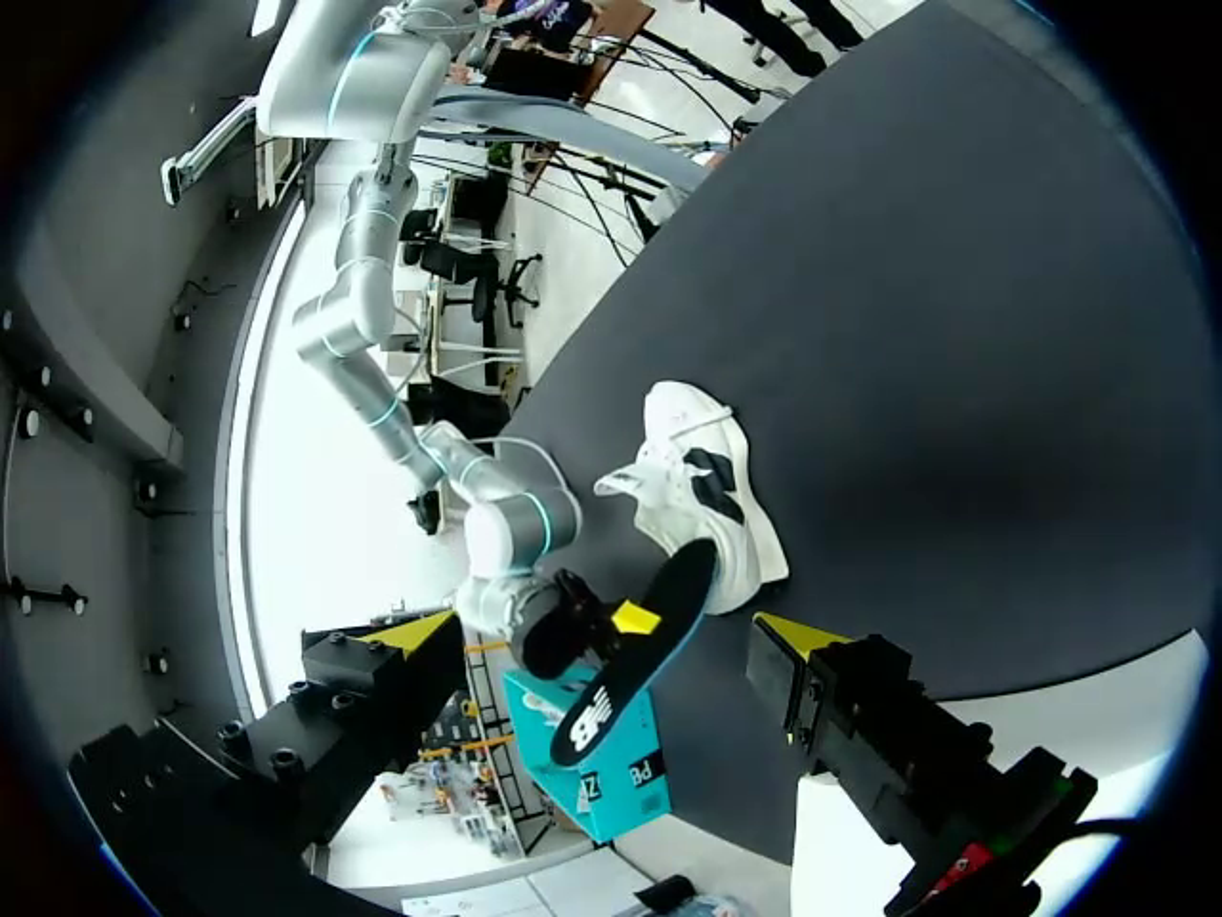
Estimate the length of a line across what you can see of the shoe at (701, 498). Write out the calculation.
Physical size ≈ 13.8 cm
Endpoints: (656, 541), (747, 456)
Size in pixels = √((747 - 656)² + (541 - 456)²) = 125 px
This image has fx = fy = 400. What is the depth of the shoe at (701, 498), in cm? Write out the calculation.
Distance from the camera = focal length × physical size / size in pixels = 400 × 13.8 / 125 = 44.2 cm
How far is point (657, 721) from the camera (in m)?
0.594
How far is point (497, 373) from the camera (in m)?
3.847
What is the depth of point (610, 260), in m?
2.098
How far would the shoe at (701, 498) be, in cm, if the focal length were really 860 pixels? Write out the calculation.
Distance from the camera = focal length × physical size / size in pixels = 860 × 13.8 / 125 = 94.9 cm
